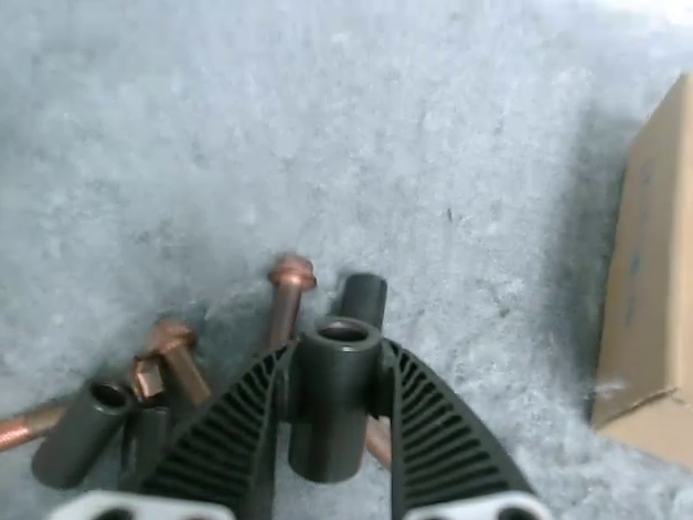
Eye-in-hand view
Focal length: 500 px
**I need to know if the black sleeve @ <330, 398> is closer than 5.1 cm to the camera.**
No.

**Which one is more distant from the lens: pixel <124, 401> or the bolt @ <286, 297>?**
The bolt @ <286, 297>, by depth.

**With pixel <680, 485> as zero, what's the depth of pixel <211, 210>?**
5.6 cm more distance.

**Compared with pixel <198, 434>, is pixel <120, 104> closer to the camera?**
No.

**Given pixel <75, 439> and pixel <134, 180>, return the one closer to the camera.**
The closer one is pixel <75, 439>.

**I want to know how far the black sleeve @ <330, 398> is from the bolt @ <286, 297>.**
I get 8.3 cm.

